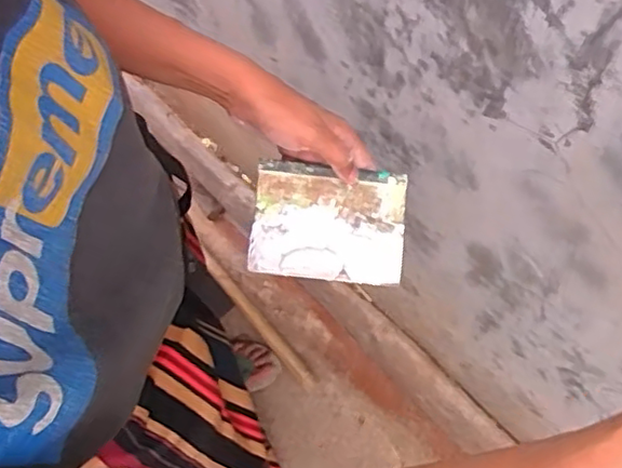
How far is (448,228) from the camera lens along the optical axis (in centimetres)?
77.3

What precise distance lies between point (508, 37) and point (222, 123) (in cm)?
89.3

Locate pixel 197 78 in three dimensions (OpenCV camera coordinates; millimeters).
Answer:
(-82, -112, 474)

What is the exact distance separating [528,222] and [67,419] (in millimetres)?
468

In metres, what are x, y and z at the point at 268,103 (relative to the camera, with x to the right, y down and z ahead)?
(-0.030, -0.093, 0.467)

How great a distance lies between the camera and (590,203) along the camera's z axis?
0.53 metres

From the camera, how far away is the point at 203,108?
4.238 ft

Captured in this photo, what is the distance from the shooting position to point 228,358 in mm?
779

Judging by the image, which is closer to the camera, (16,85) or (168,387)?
(16,85)

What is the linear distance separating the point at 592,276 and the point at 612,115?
20.7 cm

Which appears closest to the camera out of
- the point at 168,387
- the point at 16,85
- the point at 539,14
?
the point at 16,85

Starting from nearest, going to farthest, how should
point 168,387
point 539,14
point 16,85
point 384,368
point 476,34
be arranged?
point 16,85, point 539,14, point 476,34, point 168,387, point 384,368

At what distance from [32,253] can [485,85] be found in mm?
375

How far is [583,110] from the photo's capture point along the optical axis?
0.46m

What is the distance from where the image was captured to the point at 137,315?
0.36 meters

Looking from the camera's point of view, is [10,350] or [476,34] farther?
[476,34]

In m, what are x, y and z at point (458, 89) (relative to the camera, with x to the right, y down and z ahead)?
(0.126, -0.123, 0.557)

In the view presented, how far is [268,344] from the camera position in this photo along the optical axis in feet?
4.08

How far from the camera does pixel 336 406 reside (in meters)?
1.25

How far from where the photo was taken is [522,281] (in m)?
0.72

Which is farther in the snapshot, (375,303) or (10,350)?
(375,303)

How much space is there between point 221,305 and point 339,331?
0.66m

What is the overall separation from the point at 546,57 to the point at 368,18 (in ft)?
0.61
